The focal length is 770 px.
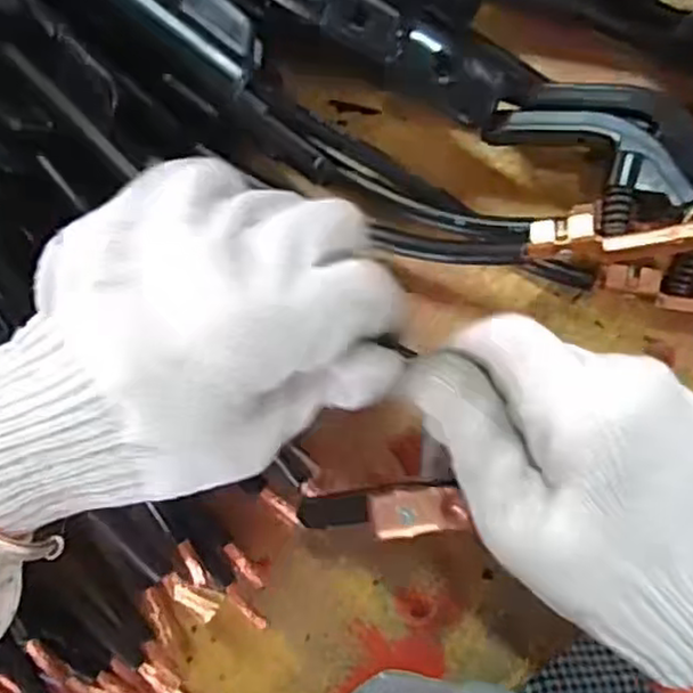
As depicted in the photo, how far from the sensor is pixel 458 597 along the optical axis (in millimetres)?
324

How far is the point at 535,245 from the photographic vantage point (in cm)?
28.6

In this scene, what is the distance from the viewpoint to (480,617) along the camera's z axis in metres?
0.322

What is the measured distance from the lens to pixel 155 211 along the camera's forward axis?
23.1 centimetres

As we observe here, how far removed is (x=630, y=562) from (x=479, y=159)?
18.8 cm

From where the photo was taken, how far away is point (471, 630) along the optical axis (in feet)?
1.057

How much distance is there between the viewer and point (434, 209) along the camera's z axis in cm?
32.4

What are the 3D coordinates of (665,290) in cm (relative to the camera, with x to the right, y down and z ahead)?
(12.9, -2.1, 31.5)

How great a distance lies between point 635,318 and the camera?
32.4 centimetres

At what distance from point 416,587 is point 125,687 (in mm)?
137

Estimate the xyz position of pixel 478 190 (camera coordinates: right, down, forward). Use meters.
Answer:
(0.056, -0.063, 0.335)

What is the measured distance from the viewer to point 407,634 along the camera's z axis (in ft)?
1.061

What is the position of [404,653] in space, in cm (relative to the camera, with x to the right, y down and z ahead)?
(2.5, 13.6, 32.3)

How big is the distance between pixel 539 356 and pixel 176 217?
0.113m

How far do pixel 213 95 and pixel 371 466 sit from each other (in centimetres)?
15.9

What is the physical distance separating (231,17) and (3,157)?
96mm

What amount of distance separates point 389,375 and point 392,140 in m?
0.139

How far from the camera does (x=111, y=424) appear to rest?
21.1 cm
